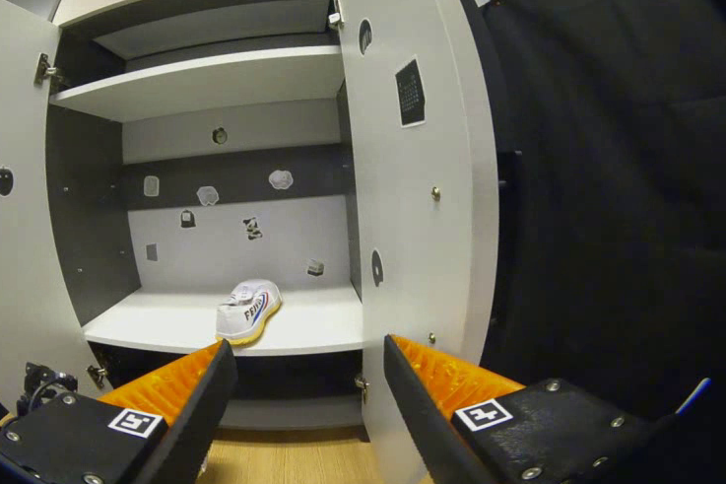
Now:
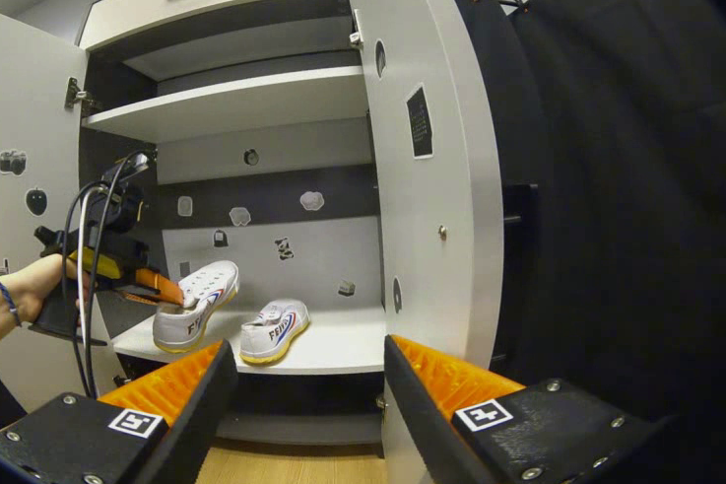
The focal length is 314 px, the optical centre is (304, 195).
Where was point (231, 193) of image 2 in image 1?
[199, 172]
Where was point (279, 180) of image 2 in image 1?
[247, 159]
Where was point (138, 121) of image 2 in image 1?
[106, 98]
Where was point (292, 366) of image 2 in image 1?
[267, 347]
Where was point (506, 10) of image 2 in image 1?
[478, 2]
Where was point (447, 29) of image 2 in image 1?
[447, 6]
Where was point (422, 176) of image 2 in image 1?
[411, 144]
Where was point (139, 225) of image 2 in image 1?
[104, 206]
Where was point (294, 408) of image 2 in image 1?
[270, 391]
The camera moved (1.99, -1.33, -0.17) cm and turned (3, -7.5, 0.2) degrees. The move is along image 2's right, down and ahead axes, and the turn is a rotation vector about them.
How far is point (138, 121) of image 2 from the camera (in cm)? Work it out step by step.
Same point in image 1: (106, 98)
Lens distortion: too large to triangulate
Depth by eye ≈ 49.6 cm
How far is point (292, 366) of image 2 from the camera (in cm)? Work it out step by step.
Same point in image 1: (267, 347)
Lens distortion: too large to triangulate
Depth by eye ≈ 38.6 cm
